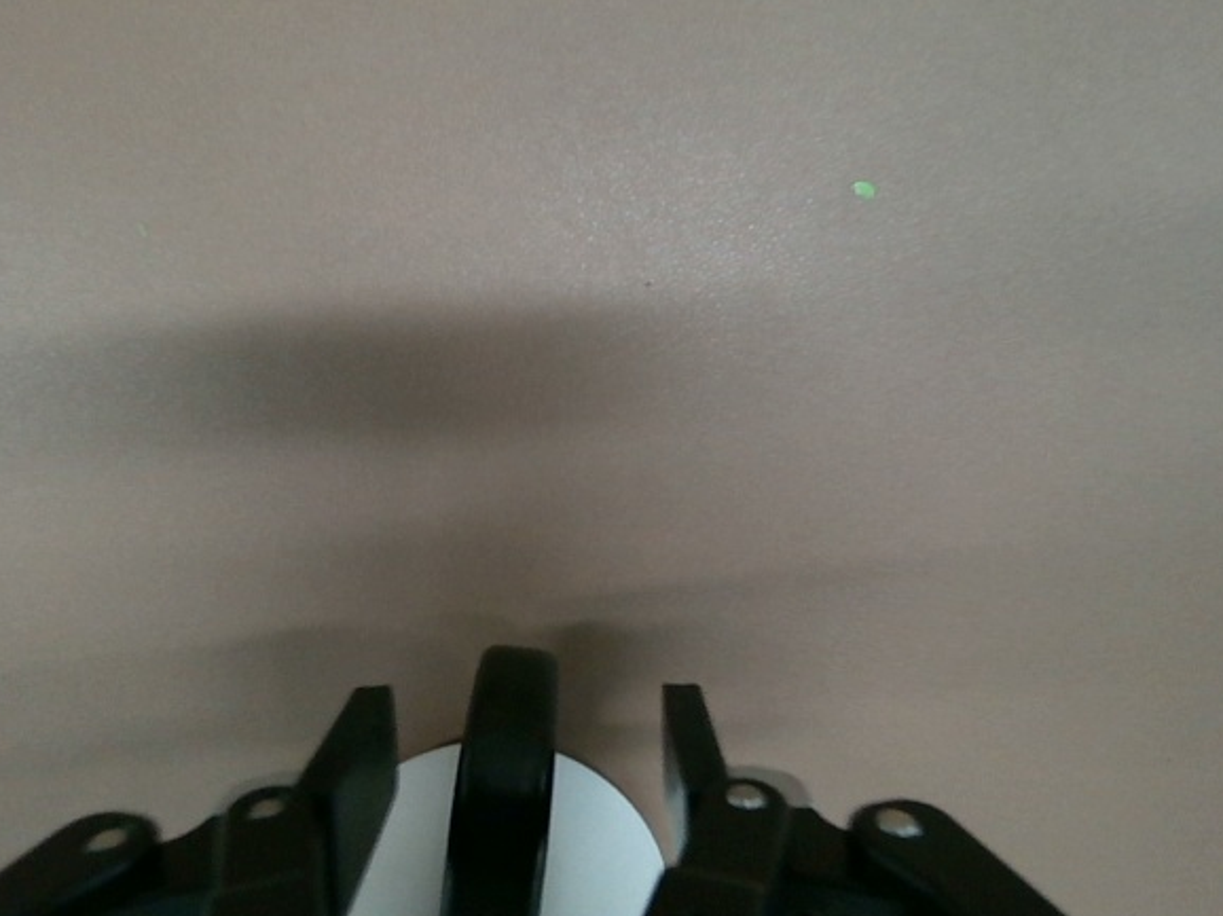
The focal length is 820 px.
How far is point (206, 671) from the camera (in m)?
0.197
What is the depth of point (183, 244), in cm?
18.2
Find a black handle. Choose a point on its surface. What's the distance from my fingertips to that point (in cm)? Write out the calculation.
Where the fingertips would meet: at (527, 724), depth ≈ 16.4 cm
Black handle: at (506, 762), depth ≈ 14.7 cm
Forward = object depth - fingertip depth = 14.7 - 16.4 = -1.7 cm
Right of the fingertips ≈ -0.3 cm
Down from the fingertips ≈ 0.1 cm
Straight-line distance = √(forward² + right² + down²) = √((-1.7)² + (-0.3)² + 0.1²) = 1.7 cm
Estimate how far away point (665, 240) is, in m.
0.183
